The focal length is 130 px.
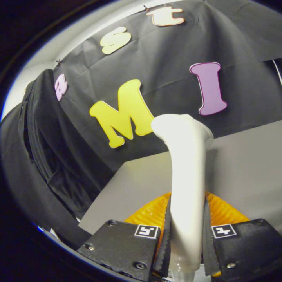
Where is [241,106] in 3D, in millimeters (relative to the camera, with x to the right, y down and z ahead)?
(474, -206, 451)

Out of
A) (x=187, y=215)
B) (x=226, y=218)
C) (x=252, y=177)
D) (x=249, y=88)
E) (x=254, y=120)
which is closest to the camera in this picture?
(x=226, y=218)

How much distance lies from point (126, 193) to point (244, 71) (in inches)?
27.49

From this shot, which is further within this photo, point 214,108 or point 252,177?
point 214,108

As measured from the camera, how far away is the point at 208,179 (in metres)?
0.174

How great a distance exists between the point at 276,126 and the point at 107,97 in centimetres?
73.1

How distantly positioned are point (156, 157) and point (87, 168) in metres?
0.206

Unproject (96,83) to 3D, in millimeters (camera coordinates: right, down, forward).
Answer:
(-302, -370, 634)

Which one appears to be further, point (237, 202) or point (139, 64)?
point (139, 64)

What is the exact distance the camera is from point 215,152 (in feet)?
0.750

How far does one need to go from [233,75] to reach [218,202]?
0.633 m

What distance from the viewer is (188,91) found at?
0.518m

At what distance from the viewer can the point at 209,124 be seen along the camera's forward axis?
0.568 metres

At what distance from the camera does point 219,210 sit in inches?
3.03

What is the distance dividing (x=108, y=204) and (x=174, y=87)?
0.571 m

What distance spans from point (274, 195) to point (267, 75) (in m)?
0.598

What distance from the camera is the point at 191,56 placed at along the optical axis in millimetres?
426

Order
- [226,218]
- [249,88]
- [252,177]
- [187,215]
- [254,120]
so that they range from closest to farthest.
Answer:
[226,218]
[187,215]
[252,177]
[249,88]
[254,120]

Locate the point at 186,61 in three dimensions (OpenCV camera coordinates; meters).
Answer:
(0.165, -0.432, 0.447)

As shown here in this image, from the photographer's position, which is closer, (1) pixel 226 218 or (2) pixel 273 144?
(1) pixel 226 218

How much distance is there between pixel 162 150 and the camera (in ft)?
2.164

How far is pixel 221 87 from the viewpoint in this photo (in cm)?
47.8

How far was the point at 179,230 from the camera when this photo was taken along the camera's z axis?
79 millimetres
